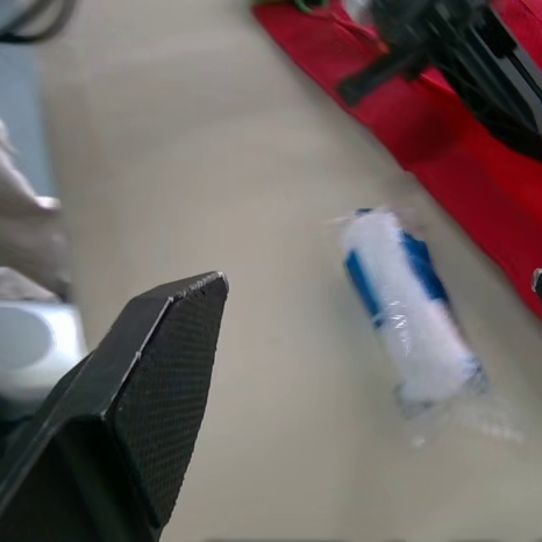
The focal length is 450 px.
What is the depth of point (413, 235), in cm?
23.2
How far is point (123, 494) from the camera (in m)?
0.061
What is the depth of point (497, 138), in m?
0.232
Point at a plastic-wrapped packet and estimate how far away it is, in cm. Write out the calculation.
Location: (390, 265)
Edge pixels: (356, 213), (455, 413)
Size in the image = √((455 - 356)² + (413 - 213)²) = 223 px
Real size ≈ 10.1 cm
Depth = focal length × real size / size in the image = 450 × 10.1 / 223 = 20.4 cm
